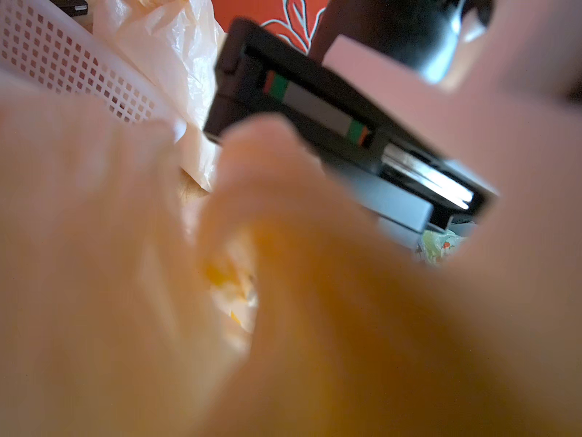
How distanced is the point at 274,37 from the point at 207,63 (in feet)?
0.953

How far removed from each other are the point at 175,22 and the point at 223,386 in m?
0.352

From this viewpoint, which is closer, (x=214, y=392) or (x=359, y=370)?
(x=359, y=370)

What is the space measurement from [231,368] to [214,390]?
52mm

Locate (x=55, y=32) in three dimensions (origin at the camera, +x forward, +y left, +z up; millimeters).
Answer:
(298, 280, 208)

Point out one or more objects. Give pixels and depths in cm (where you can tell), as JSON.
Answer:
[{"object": "plastic bag", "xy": [99, 302]}, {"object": "white basket", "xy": [61, 63], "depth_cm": 31.7}]

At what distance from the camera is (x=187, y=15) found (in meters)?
0.289

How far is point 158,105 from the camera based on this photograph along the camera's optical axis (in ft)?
1.078

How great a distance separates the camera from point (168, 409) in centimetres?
12.2

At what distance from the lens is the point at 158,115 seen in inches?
13.20

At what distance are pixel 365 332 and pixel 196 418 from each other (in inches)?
1.94

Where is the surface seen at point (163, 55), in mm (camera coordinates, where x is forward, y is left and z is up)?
(295, 152, 183)

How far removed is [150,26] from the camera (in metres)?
0.289

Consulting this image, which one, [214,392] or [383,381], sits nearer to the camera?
[383,381]

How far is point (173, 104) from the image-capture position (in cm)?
32.0

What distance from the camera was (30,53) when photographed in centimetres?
31.3

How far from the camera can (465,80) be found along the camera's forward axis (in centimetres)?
4.5

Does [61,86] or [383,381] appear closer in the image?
[383,381]
